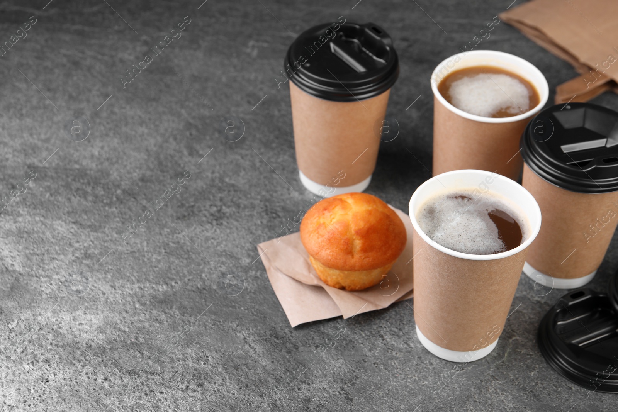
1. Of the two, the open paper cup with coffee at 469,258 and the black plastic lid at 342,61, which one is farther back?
the black plastic lid
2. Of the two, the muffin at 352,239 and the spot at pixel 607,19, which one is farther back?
the spot at pixel 607,19
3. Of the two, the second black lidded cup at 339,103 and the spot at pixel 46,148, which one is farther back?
the spot at pixel 46,148
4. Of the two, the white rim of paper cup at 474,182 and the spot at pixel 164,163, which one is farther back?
the spot at pixel 164,163
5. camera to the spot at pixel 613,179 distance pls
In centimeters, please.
60 cm
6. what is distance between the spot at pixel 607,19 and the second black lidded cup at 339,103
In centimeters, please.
35 cm
